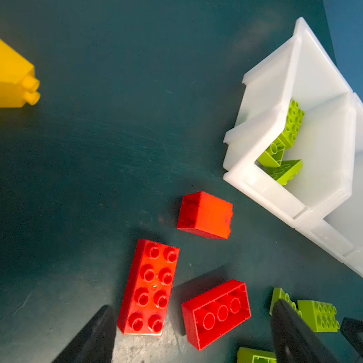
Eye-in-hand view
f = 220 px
Query: The red studded brick near (148, 288) width? Answer in a sentence.
Result: The span of the red studded brick near (148, 288) from edge to edge is 3.5 cm.
Query: Which is further off, the overturned red brick near (216, 313) or the red studded brick near (148, 288)? Answer in a sentence.
Result: From the camera's viewpoint, the farther of the overturned red brick near (216, 313) and the red studded brick near (148, 288) is the overturned red brick.
